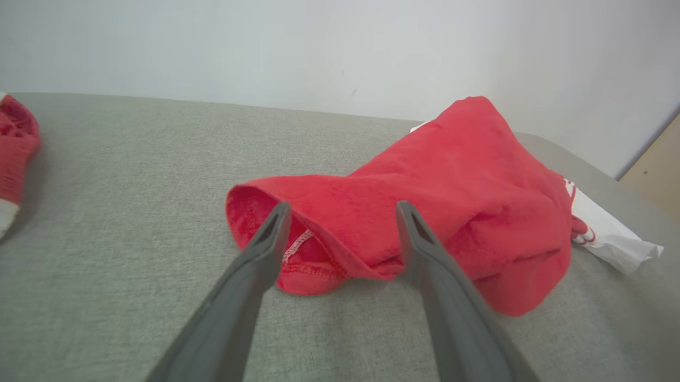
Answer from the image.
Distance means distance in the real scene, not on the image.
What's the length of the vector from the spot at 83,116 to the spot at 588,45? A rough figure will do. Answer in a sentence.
The segment joining the spot at 83,116 and the spot at 588,45 has a length of 1.05 m.
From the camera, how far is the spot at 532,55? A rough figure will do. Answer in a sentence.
From the lens, the spot at 532,55 is about 0.62 m away.
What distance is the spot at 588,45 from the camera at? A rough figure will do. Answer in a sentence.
The z-distance from the camera to the spot at 588,45 is 0.63 m.
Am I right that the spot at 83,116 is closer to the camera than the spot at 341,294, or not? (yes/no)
No.
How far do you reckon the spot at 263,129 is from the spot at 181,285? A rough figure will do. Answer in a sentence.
The vector from the spot at 263,129 to the spot at 181,285 has a length of 0.21 m.
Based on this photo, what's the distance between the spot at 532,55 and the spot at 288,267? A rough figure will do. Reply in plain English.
Straight-line distance, the spot at 532,55 to the spot at 288,267: 0.80 m.
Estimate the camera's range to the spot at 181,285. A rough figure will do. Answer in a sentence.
The spot at 181,285 appears at a camera distance of 0.15 m.
